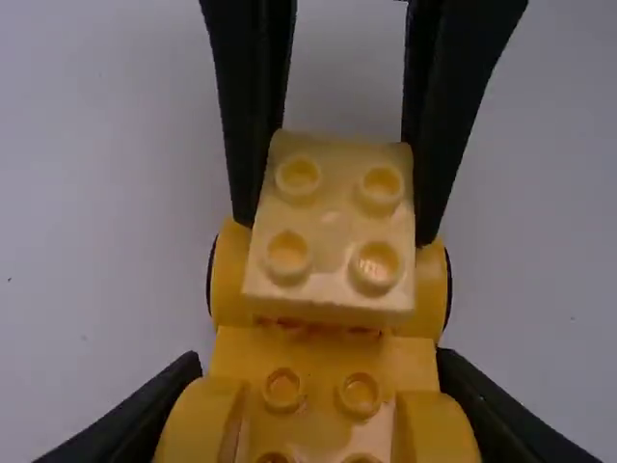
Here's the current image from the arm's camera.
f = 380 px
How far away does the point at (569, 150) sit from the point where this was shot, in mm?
about 171 mm
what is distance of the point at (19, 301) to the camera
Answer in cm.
about 10.9 cm
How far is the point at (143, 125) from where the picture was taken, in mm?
about 159 mm
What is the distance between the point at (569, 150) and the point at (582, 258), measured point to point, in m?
about 0.063 m
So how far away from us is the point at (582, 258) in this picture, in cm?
about 13.4 cm
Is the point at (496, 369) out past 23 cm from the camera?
no
